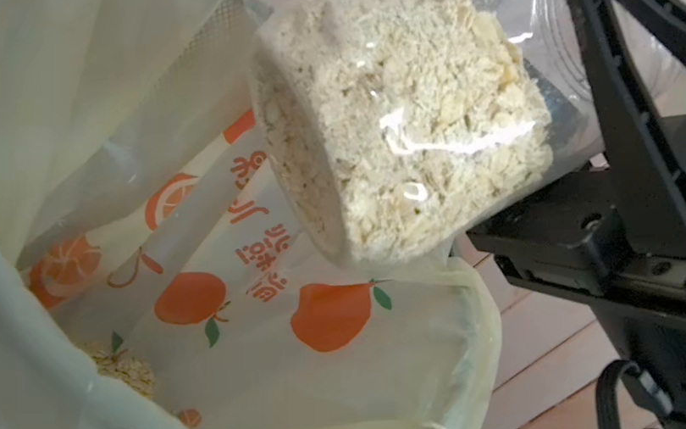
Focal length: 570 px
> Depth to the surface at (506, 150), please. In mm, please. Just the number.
147
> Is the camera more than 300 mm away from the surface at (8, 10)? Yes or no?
no
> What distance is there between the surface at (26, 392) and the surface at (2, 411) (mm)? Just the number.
10
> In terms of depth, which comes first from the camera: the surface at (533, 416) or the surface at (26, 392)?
surface at (26, 392)
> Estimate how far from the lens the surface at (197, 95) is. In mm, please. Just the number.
355
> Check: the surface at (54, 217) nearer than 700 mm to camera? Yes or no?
yes
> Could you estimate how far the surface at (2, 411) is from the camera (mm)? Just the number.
167
